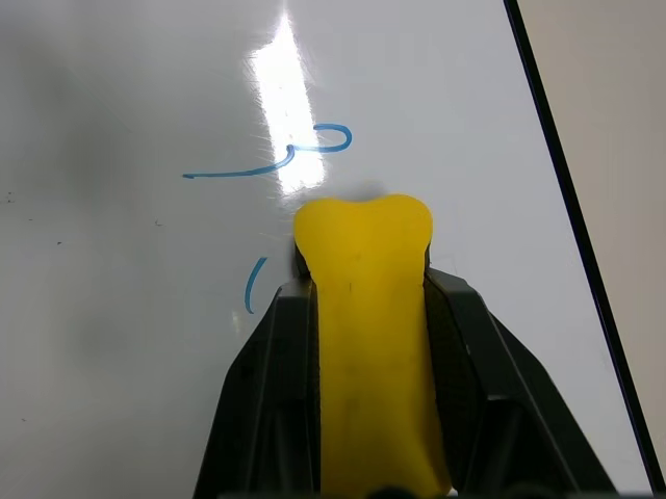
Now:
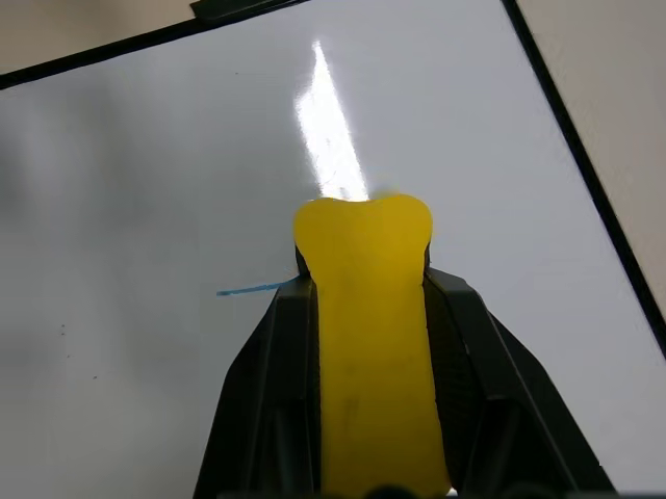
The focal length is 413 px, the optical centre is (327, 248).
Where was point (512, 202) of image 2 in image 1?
[470, 129]
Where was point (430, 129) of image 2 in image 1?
[400, 50]
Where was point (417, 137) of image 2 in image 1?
[387, 57]
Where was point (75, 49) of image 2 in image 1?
out of view
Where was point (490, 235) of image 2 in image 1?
[448, 158]
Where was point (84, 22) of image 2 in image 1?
out of view
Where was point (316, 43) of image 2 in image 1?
out of view
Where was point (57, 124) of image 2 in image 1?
out of view
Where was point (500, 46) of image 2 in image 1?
out of view
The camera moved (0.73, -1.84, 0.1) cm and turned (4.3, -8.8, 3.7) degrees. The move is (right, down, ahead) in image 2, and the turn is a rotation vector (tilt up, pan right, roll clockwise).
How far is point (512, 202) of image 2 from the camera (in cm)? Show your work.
Match in image 1: (470, 129)
Lens distortion: small
With the camera's turn undone = (470, 129) rotated by (-4.3, 8.8, -3.7) degrees = (534, 144)
Disparity in y = 144 - 202 = -58 px
Pixels from centre = 144 - 248 = -104 px
Depth = (focal length * move down - pixels from centre * move ahead) / disparity = (413 * (-1.84) - (-104) * 0.1) / (-58) = (-759.92 - (-10.4)) / (-58) = -749.52 / (-58) = 12.9 cm
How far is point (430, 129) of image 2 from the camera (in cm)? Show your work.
Match in image 1: (400, 50)
Lens distortion: small
With the camera's turn undone = (400, 50) rotated by (-4.3, 8.8, -3.7) degrees = (452, 74)
Disparity in y = 74 - 129 = -55 px
Pixels from centre = 74 - 248 = -174 px
Depth = (focal length * move down - pixels from centre * move ahead) / disparity = (413 * (-1.84) - (-174) * 0.1) / (-55) = (-759.92 - (-17.4)) / (-55) = -742.52 / (-55) = 13.5 cm
